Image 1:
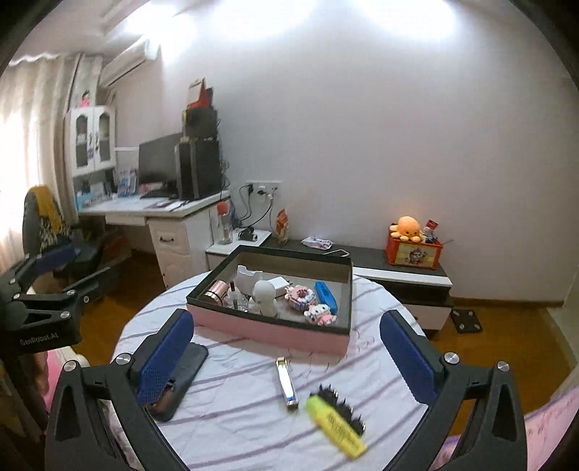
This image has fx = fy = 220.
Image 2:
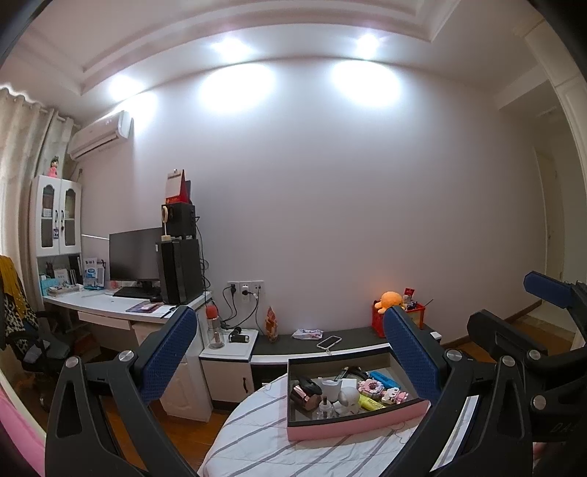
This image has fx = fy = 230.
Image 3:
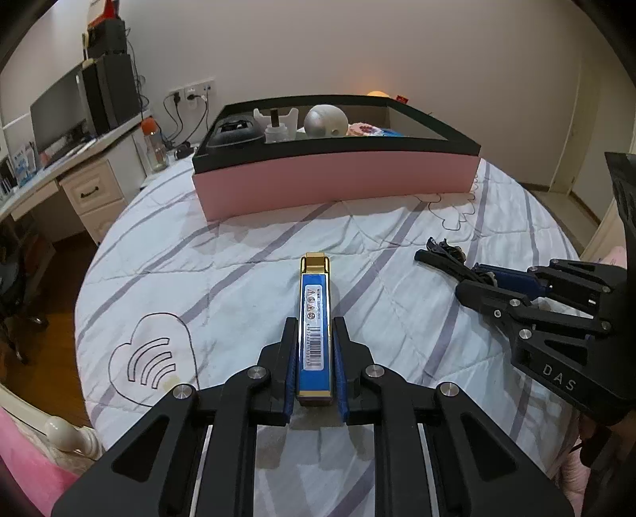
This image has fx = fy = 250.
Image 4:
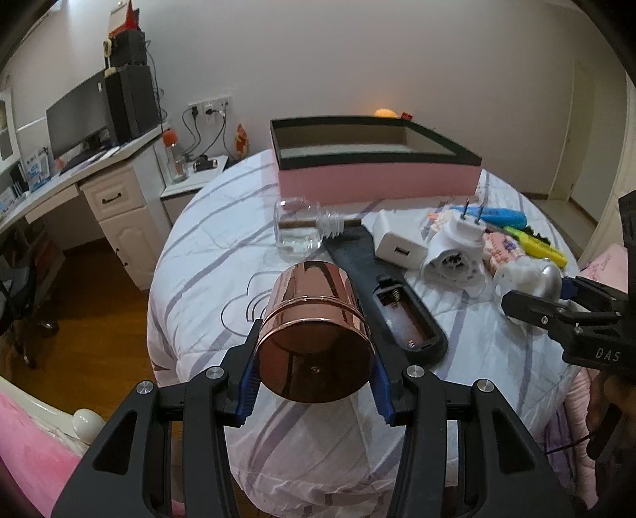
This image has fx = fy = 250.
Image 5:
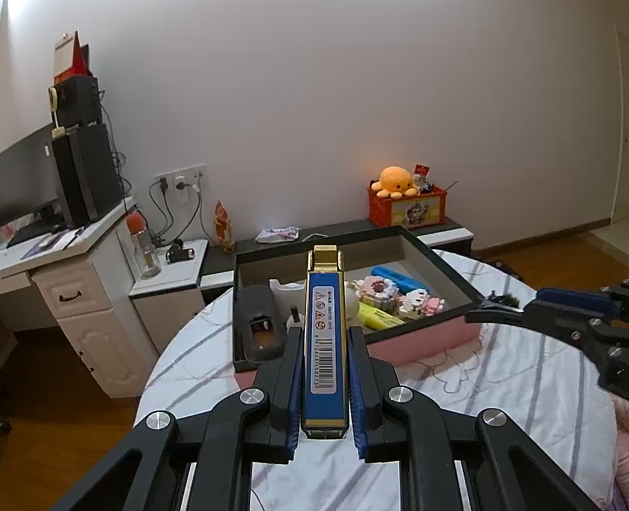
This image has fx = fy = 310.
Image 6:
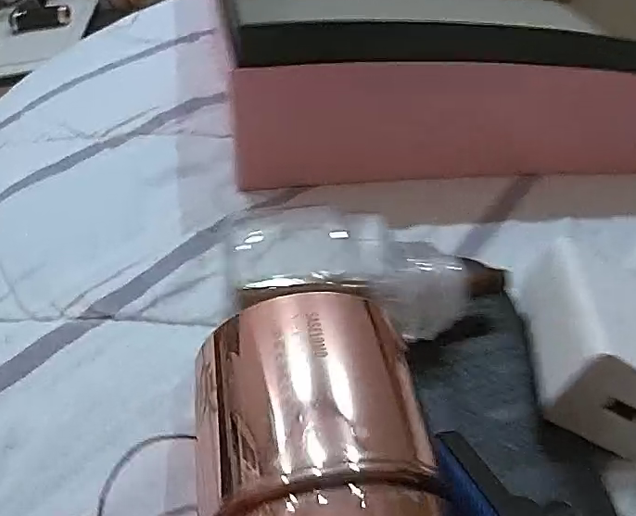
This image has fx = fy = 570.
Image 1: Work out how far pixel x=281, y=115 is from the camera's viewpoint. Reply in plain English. Pixel x=281, y=115 has a depth from the camera of 123.4 centimetres.
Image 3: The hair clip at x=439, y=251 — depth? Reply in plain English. The estimated depth of the hair clip at x=439, y=251 from the camera is 15.6 centimetres.
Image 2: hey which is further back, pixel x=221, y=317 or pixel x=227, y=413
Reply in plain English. Of pixel x=221, y=317 and pixel x=227, y=413, the more remote from the camera is pixel x=221, y=317.
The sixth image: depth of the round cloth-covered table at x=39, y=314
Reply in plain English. The camera sees the round cloth-covered table at x=39, y=314 at a depth of 14.6 centimetres.
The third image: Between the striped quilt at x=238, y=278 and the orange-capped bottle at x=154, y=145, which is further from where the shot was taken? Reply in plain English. Of the orange-capped bottle at x=154, y=145 and the striped quilt at x=238, y=278, the camera is farther from the orange-capped bottle.
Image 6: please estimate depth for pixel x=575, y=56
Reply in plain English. From the lens, pixel x=575, y=56 is about 18.5 centimetres away.
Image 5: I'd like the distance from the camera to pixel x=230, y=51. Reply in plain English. The distance from the camera to pixel x=230, y=51 is 106.8 centimetres.
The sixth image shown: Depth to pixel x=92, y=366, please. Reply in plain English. Pixel x=92, y=366 appears at a camera distance of 13.5 centimetres.
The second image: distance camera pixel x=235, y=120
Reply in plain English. The distance between the lens and pixel x=235, y=120 is 145.9 centimetres.
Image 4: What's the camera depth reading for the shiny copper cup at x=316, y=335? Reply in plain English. The photo places the shiny copper cup at x=316, y=335 at a depth of 8.1 centimetres.
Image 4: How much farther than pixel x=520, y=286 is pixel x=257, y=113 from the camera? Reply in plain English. Behind pixel x=520, y=286, at a greater camera distance, sits pixel x=257, y=113, by 101.2 centimetres.
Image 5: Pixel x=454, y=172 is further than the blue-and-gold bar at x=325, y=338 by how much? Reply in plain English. The depth gap between the blue-and-gold bar at x=325, y=338 and the farther pixel x=454, y=172 is 141.8 centimetres.
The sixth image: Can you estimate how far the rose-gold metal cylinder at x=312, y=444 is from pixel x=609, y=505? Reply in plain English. Measured point to point, pixel x=609, y=505 and the rose-gold metal cylinder at x=312, y=444 are 7.7 centimetres apart.
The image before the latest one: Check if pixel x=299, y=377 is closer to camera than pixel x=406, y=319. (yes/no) yes
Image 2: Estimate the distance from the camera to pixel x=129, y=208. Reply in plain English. The photo places pixel x=129, y=208 at a depth of 149.3 centimetres.
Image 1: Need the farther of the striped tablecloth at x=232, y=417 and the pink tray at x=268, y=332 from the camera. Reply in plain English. From the camera's viewpoint, the farther of the striped tablecloth at x=232, y=417 and the pink tray at x=268, y=332 is the pink tray.
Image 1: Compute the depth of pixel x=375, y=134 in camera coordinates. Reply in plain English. By my estimate, pixel x=375, y=134 is 113.4 centimetres from the camera.
